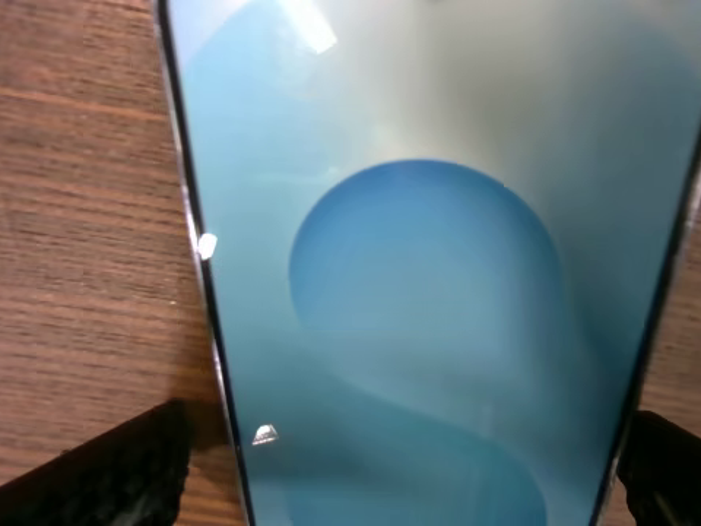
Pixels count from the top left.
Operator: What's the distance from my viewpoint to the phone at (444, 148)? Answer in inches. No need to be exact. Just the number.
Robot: 3
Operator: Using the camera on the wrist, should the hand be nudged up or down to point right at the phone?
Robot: up
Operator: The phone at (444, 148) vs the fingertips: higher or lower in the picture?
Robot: higher
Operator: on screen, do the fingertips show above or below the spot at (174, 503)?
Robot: above
